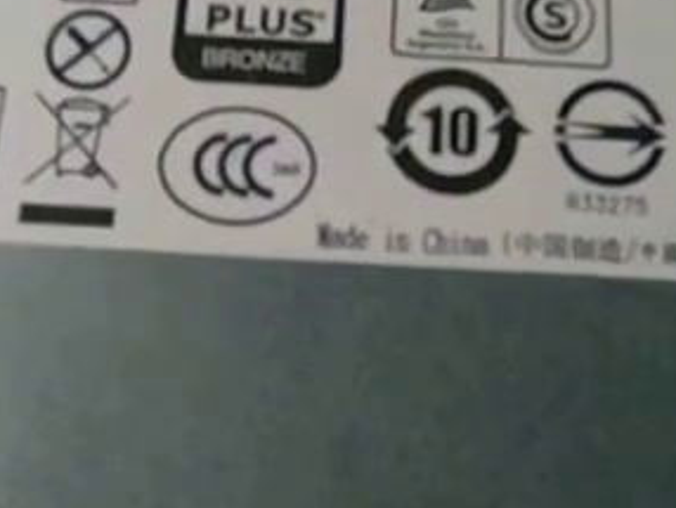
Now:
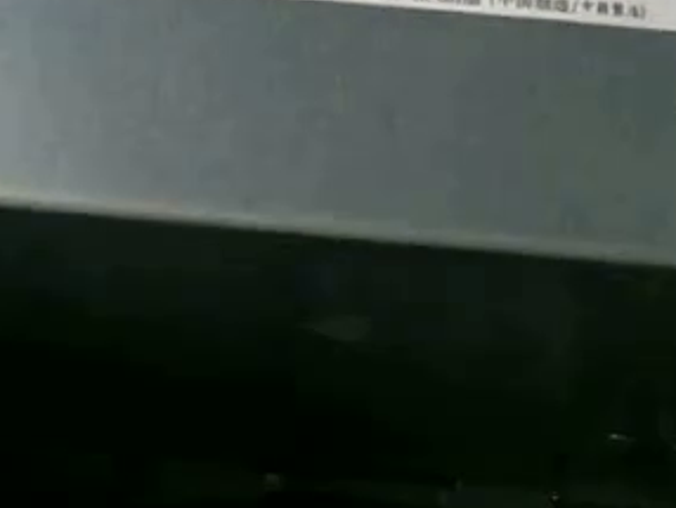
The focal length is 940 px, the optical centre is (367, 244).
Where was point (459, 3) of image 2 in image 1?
[456, 254]
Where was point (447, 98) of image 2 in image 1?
[438, 416]
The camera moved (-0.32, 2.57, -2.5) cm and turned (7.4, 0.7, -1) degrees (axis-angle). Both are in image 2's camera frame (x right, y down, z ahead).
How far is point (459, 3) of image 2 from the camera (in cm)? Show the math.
In image 1: (456, 254)
Lens distortion: small
Without the rotation = (456, 254) rotated by (-7.4, -0.7, 1) degrees = (444, 378)
Disparity in y = 378 - 3 = 375 px
Pixels from centre = 378 - 244 = 134 px
Depth = (focal length * move down - pixels from centre * move ahead) / disparity = (940 * 2.57 - 134 * (-2.5)) / 375 = (2415.8 - (-335)) / 375 = 2750.8 / 375 = 7.3 cm
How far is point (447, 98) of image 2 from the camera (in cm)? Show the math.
In image 1: (438, 416)
Lens distortion: small
Without the rotation = (438, 416) rotated by (-7.4, -0.7, 1) degrees = (424, 546)
Disparity in y = 546 - 98 = 448 px
Pixels from centre = 546 - 244 = 302 px
Depth = (focal length * move down - pixels from centre * move ahead) / disparity = (940 * 2.57 - 302 * (-2.5)) / 448 = (2415.8 - (-755)) / 448 = 3170.8 / 448 = 7.1 cm
